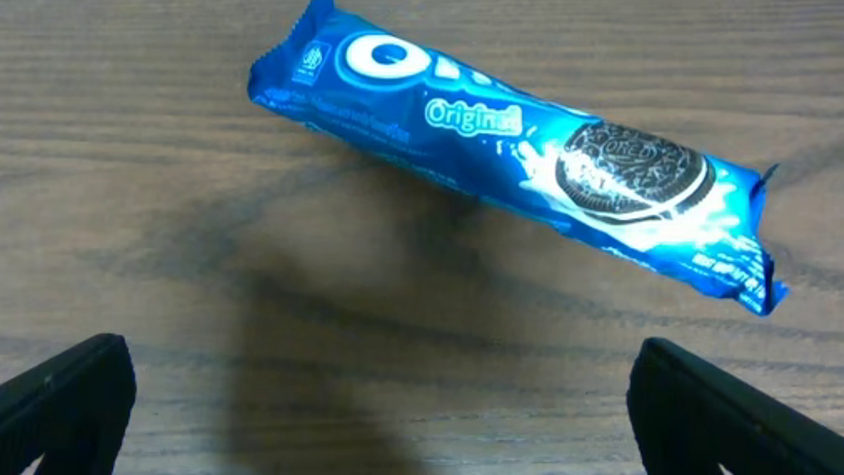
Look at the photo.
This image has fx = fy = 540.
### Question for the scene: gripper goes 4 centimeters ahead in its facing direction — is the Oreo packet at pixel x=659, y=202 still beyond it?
yes

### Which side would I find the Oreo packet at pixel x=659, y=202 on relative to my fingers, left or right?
With respect to the fingers, the Oreo packet at pixel x=659, y=202 is located on the right.

